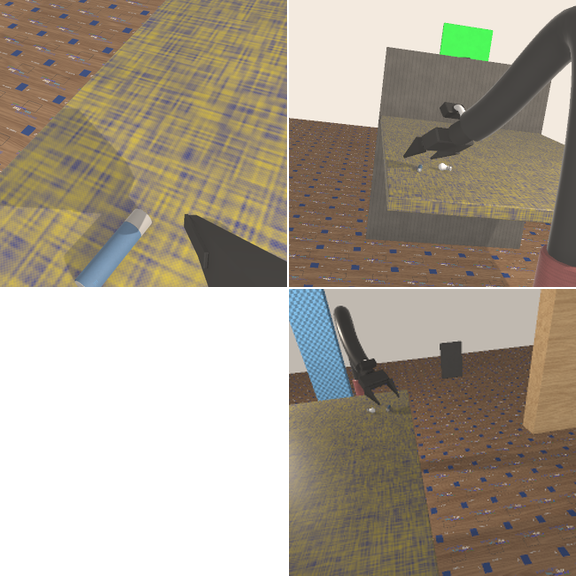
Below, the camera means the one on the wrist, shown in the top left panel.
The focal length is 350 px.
With respect to the gripper tips, the lateral displacement of the battery is 0.013 m to the right.
To point straight at the battery, the robot's hand shifts in its camera picture down.
The gripper's remaining advance to be level with the battery is 0.010 m.
